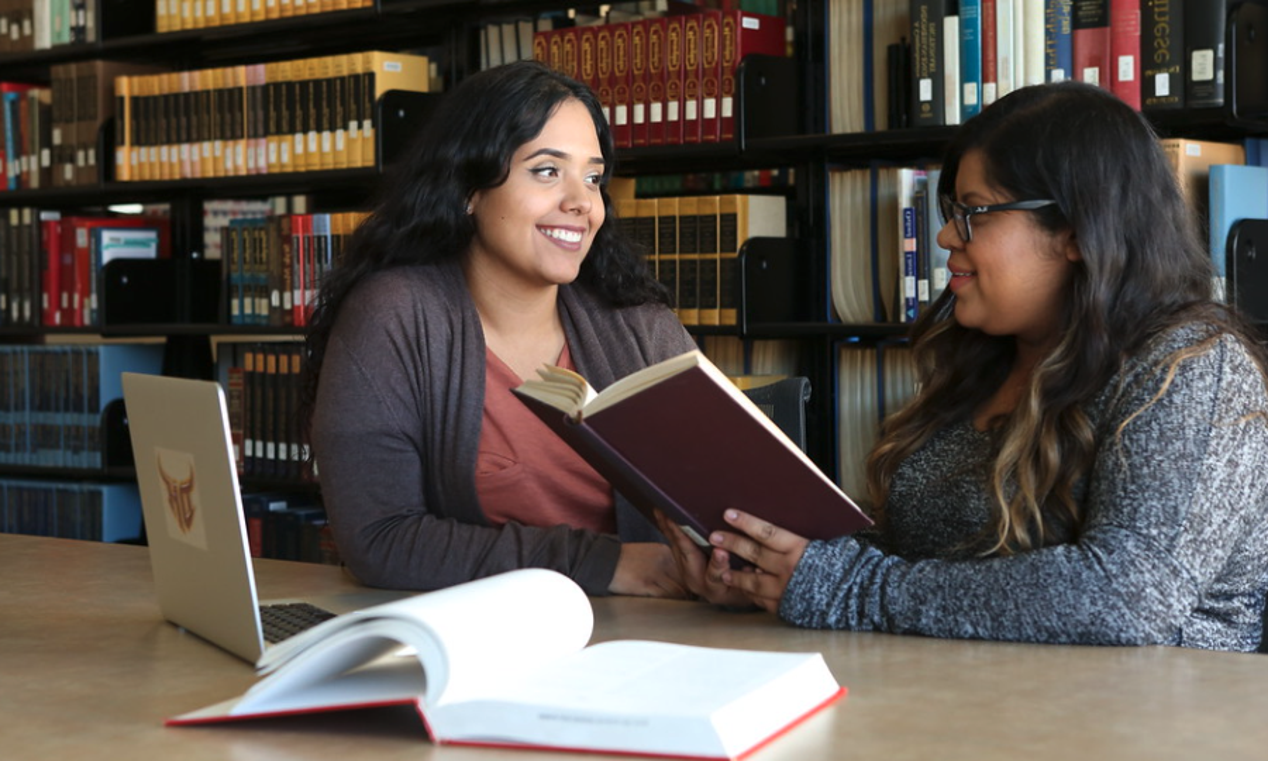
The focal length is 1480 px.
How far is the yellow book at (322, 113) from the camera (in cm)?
354.1
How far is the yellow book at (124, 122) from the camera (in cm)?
389.8
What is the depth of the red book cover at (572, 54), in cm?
319.9
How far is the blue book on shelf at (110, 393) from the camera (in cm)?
394.9
